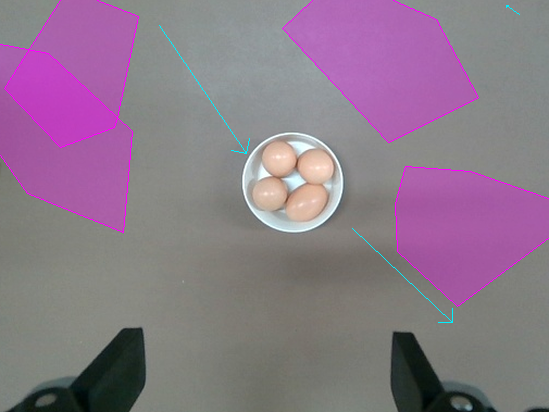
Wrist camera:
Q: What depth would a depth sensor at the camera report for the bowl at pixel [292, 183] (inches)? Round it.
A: It's about 20 in away.
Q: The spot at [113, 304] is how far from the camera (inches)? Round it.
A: Approximately 24 in.
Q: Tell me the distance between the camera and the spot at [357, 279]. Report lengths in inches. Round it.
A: That's 22 in.
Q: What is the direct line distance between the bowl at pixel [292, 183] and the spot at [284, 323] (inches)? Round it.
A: Approximately 8 in.
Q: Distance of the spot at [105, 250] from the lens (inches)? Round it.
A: Close to 23 in.
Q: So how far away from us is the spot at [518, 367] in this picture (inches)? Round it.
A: That's 22 in.
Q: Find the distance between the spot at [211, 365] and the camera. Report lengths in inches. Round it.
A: 24 in or so.
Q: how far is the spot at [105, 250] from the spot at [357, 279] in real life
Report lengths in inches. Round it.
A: The distance is about 14 in.
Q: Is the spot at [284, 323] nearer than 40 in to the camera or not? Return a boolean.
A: true
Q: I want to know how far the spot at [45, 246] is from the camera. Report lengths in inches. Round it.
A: 24 in, roughly.
